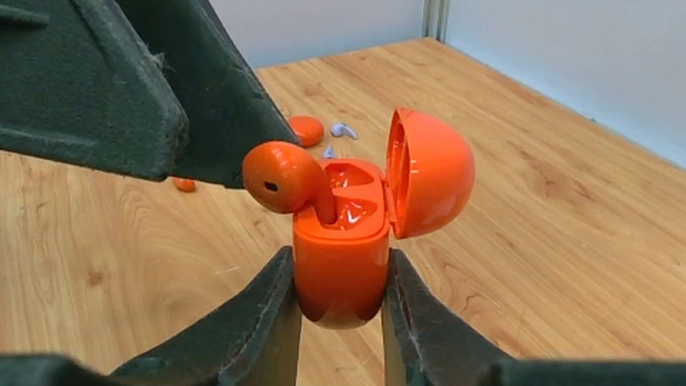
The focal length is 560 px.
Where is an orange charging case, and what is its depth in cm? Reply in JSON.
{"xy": [410, 200], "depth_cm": 10.5}
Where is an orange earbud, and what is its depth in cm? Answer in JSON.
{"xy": [283, 177], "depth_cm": 10.5}
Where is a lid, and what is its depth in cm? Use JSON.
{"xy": [430, 157], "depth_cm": 10.9}
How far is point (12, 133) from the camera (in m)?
0.10
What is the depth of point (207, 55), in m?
0.14
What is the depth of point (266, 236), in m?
0.49
